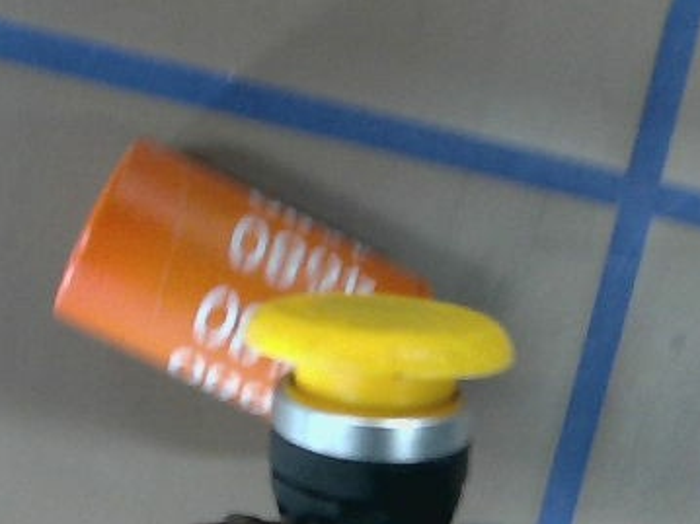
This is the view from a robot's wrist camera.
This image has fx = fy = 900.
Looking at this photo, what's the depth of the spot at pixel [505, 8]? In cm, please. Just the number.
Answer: 24.5
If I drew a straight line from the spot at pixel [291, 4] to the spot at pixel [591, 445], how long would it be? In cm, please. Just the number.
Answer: 14.9
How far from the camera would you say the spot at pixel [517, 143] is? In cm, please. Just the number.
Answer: 25.0
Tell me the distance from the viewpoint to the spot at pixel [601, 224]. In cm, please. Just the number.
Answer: 25.6
